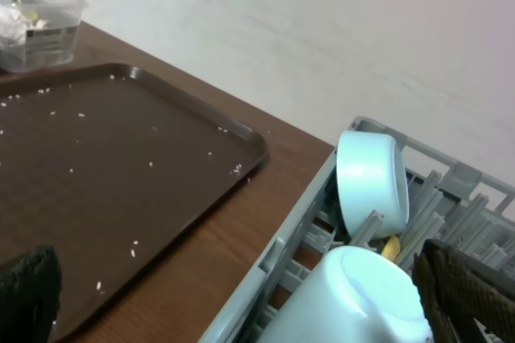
Left of the end effector or right of it, where's the light blue cup at 369,160?
right
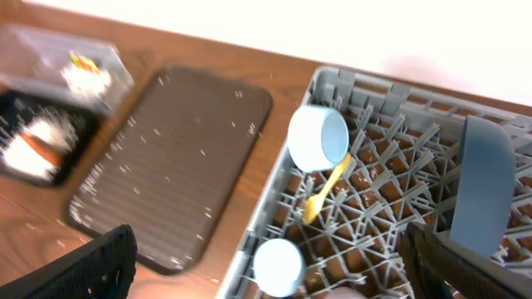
Left of the end effector or right of it, where's the tray at 396,188?
right
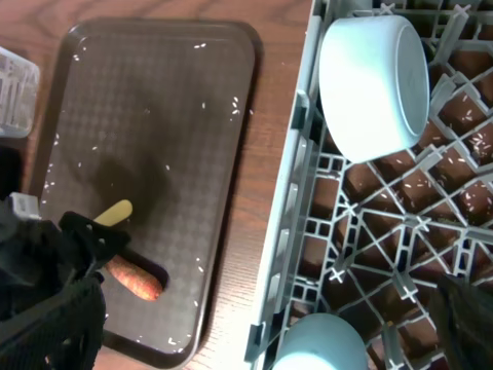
Left of the end effector or right of it, where's the light blue cup at 323,345?
right
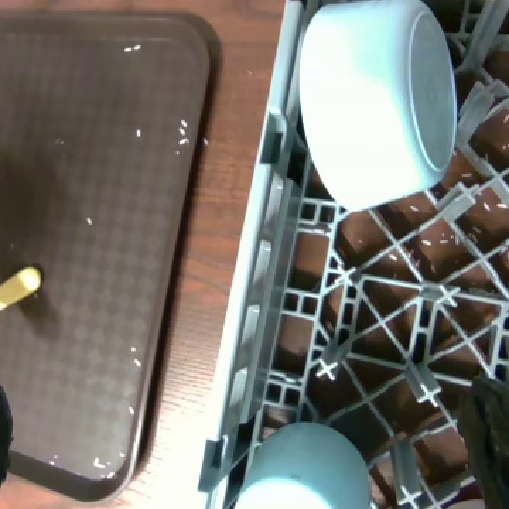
Left of the end effector or right of it, where's the light blue cup at 308,468?
right
